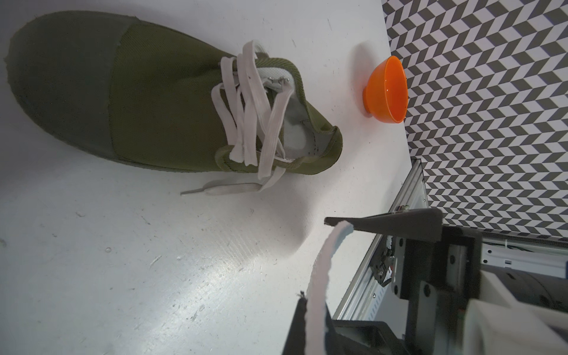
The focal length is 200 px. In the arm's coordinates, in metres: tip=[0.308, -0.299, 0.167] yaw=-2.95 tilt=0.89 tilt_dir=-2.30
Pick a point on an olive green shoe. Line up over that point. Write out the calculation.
Olive green shoe: at (159, 92)
Going straight down, the gripper lands at: (195, 242)
Offset right in the image ~ -0.037 m
Offset up in the image ~ 0.117 m
Image right, in the arm's axes = (cos(yaw), sin(yaw)) = (cos(-2.95), sin(-2.95)) = (-0.982, -0.190)
Image up, in the arm's axes = (-sin(yaw), cos(yaw)) = (0.190, -0.982)
Move = offset right * image right + offset up * image up = -0.037 * (-0.982, -0.190) + 0.117 * (0.190, -0.982) = (0.059, -0.108) m
New position = tip + move = (0.308, -0.299) + (0.059, -0.108) = (0.367, -0.407) m
Distance to move = sqrt(0.059**2 + (-0.108)**2) = 0.123 m
Lined up before moving (within 0.02 m)? 0.123 >= 0.02, so no
